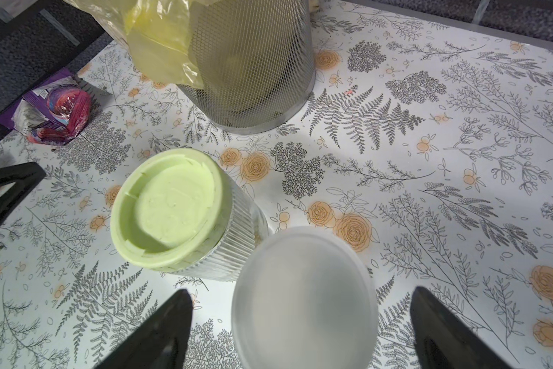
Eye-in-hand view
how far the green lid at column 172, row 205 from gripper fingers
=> Around 0.121 metres to the green lid at column 172, row 205.
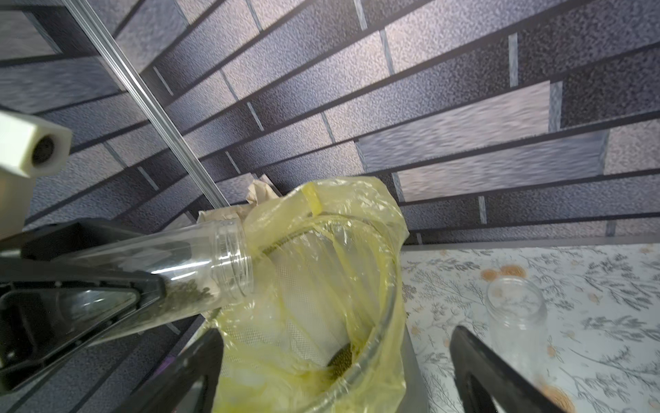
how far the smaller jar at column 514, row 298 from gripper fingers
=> Around 0.260 metres to the smaller jar at column 514, row 298.
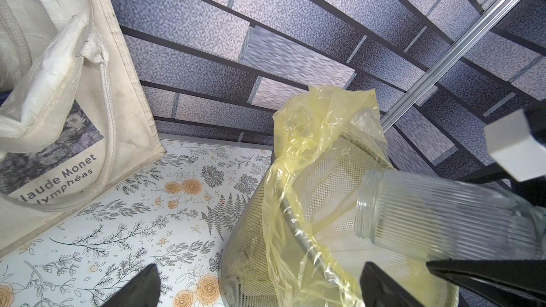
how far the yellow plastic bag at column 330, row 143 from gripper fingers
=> Around 0.128 metres to the yellow plastic bag at column 330, row 143.
